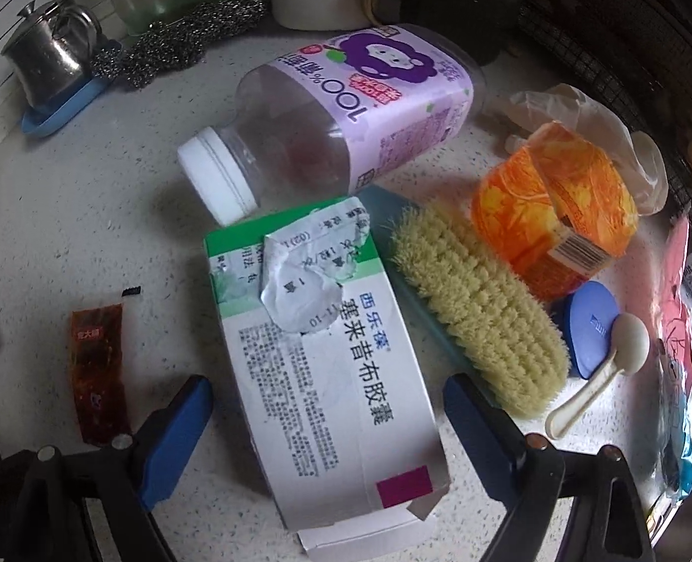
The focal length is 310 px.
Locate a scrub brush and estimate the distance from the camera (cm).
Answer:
(482,312), 9.5 cm

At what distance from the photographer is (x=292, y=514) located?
0.060 metres

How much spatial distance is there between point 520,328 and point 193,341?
0.111 m

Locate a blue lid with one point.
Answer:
[591, 328]

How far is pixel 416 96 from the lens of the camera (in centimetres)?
8.4

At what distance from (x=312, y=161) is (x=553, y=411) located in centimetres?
12.3

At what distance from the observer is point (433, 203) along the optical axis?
11.0 cm

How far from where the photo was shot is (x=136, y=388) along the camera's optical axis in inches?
3.29

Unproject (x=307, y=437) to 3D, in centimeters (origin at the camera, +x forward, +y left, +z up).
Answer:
(6.6, 0.9, -3.8)

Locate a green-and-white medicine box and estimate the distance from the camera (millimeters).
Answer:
(326,352), 73 millimeters

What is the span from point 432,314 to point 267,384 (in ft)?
0.188

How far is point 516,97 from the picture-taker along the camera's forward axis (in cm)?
14.3

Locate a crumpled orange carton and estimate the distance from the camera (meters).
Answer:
(556, 212), 0.077 meters

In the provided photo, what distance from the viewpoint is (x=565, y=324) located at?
0.335 ft

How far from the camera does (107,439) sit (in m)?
0.075

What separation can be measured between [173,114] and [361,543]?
0.684 feet

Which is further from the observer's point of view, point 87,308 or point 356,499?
point 87,308

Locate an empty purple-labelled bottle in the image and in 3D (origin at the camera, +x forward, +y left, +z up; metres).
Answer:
(342,117), at (0.077, 0.000, 0.046)

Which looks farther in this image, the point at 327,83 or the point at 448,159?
the point at 448,159

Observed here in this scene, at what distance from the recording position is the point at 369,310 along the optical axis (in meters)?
0.077

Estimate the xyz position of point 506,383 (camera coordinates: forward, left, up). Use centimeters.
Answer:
(8.8, -5.4, -3.4)

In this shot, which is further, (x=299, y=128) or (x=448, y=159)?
(x=448, y=159)
